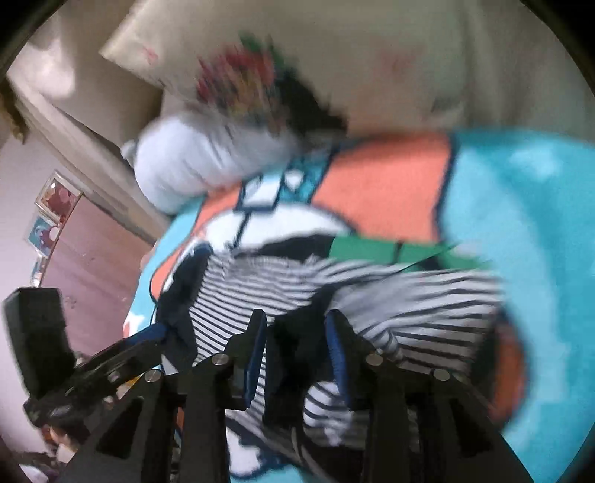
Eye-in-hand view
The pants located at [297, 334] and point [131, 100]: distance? ~49.0 cm
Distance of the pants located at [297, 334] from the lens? Close to 13.8 cm.
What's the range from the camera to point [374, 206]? 17.3 cm or so.
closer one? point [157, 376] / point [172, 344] Point [157, 376] is the nearer one.
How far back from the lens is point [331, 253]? I'd estimate 15.2 cm.
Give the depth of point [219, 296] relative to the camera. 20.4 cm from the camera.
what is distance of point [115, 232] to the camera 139.9 cm from the camera.
